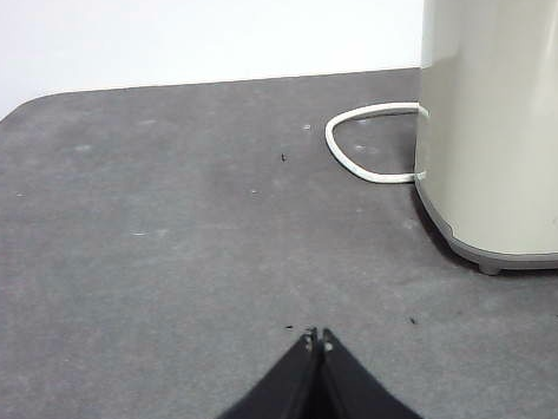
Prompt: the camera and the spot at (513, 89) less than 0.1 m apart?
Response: No.

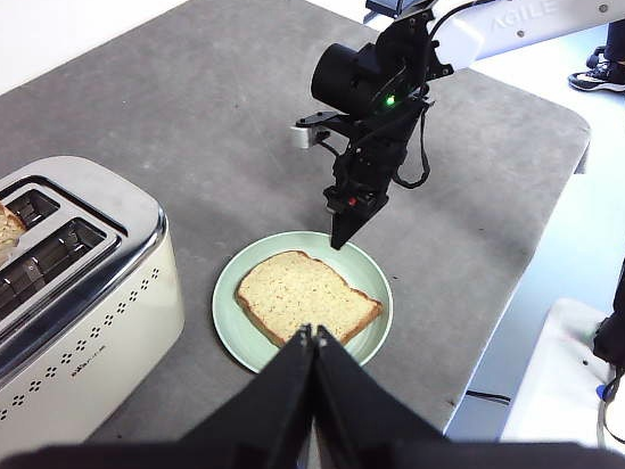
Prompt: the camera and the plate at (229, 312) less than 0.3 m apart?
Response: No.

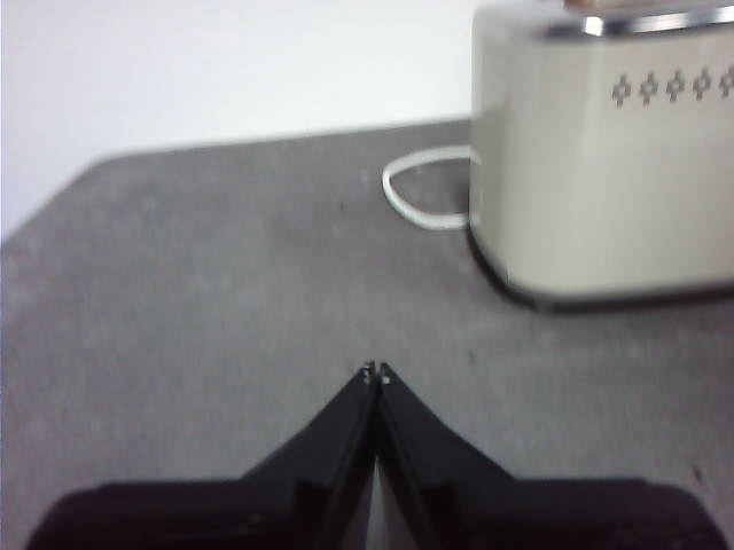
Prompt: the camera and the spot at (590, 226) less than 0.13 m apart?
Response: No.

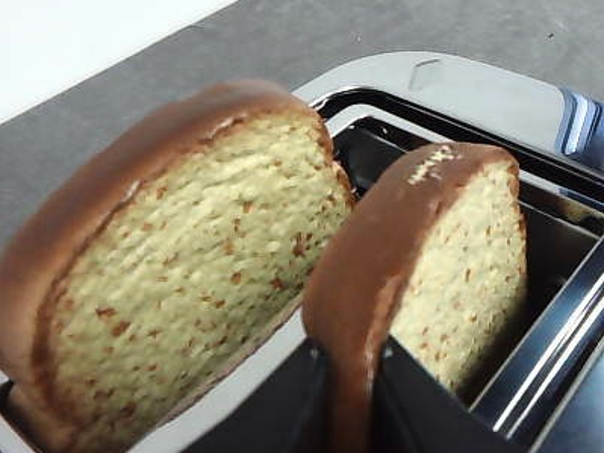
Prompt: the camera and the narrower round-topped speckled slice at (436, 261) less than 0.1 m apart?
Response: No.

